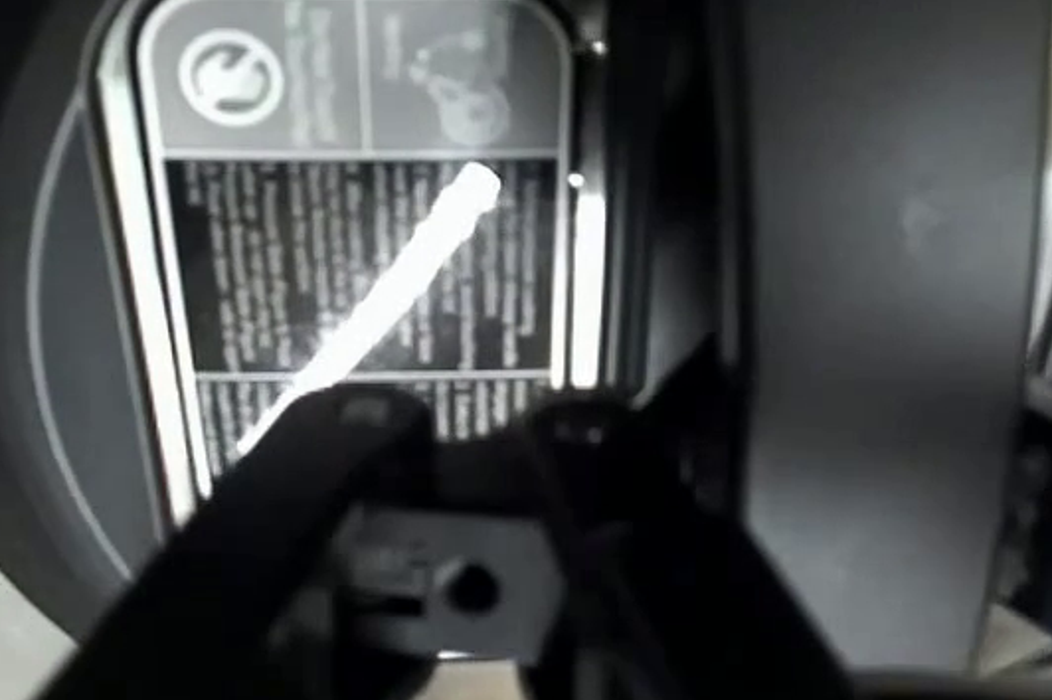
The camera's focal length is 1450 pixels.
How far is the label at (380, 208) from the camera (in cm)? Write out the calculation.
True size ≈ 4.8 cm
Endpoints: (159, 239), (569, 182)
Size in the image = sqrt((569 - 159)^2 + (239 - 182)^2) = 414 px
Distance from the camera = focal length * true size / size in the image = 1450 * 4.8 / 414 = 16.8 cm
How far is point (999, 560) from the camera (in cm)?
13.9
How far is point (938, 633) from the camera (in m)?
0.140
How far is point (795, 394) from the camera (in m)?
0.132
